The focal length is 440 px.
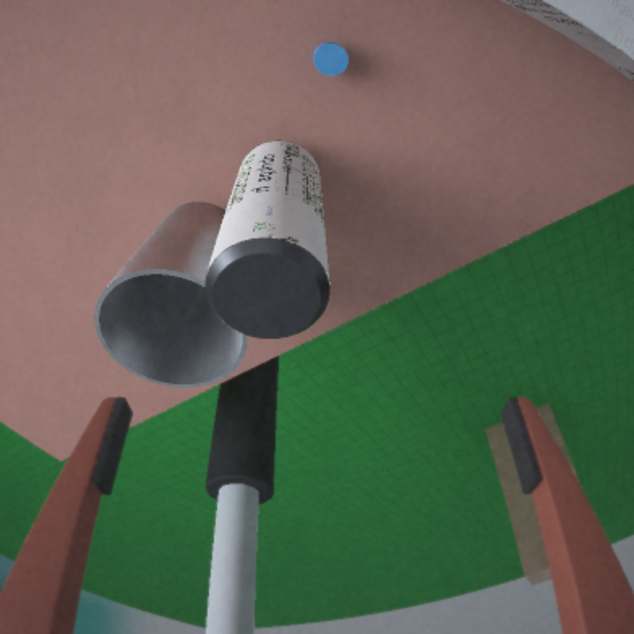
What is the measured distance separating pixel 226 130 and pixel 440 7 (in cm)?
15.4

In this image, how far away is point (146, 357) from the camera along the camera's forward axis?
10.33 inches

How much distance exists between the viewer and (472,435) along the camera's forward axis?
63.59 inches

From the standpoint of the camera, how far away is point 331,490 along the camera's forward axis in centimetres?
186.5

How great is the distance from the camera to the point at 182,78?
23.5cm

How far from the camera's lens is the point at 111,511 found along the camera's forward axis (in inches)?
81.06

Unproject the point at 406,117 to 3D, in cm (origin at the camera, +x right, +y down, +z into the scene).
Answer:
(5.7, -12.8, 25.7)

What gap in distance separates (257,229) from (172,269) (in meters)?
0.059

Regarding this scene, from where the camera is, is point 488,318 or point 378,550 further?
point 378,550

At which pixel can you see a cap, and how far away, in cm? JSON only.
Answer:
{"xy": [329, 59], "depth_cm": 22.2}

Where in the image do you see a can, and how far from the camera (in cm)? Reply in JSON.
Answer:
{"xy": [271, 247], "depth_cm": 16.6}

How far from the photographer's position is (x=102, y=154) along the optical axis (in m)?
0.262

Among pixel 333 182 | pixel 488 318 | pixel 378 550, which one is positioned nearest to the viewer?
pixel 333 182

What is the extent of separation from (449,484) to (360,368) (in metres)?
0.953

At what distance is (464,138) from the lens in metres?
0.266

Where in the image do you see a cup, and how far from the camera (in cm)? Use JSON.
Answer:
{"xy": [171, 308], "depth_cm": 29.5}

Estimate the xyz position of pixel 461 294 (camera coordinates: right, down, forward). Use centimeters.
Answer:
(39.5, -6.5, 115.9)

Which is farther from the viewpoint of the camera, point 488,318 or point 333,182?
point 488,318

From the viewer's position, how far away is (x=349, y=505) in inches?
77.77

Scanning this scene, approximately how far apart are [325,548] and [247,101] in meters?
2.634
